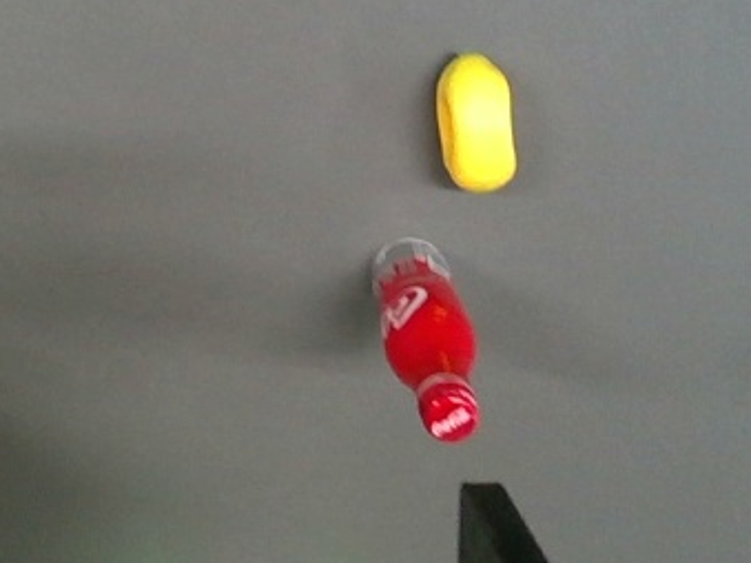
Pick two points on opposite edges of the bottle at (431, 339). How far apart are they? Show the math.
Actual size ≈ 5.1 cm
Endpoints: (386, 358), (470, 323)
Size in pixels = √((470 - 386)² + (358 - 323)²) = 91 px
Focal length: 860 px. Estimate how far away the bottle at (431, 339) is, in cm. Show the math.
Depth = focal length × actual size / size in pixels = 860 × 5.1 / 91 = 48.2 cm
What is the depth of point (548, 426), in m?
0.623
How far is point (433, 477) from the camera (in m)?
0.639
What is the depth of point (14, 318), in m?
0.607
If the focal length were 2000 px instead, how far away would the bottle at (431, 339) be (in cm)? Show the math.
Depth = focal length × actual size / size in pixels = 2000 × 5.1 / 91 = 112.1 cm
